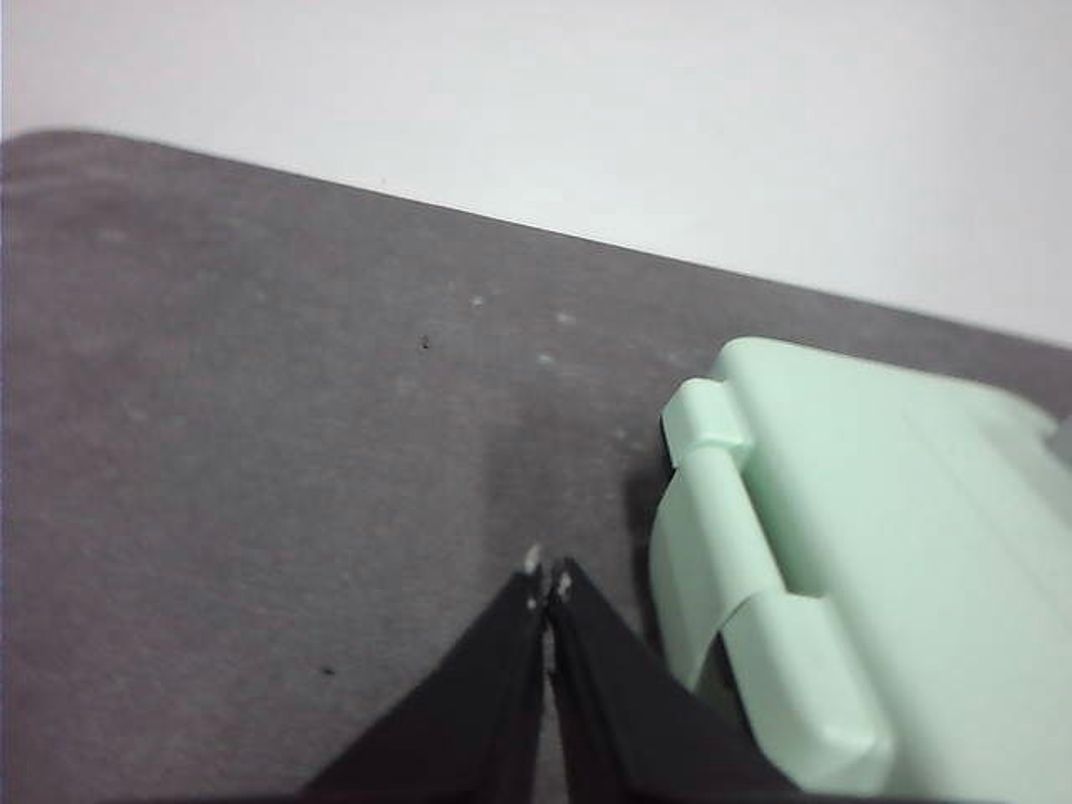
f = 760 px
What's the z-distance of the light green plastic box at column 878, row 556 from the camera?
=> 22.8 centimeters
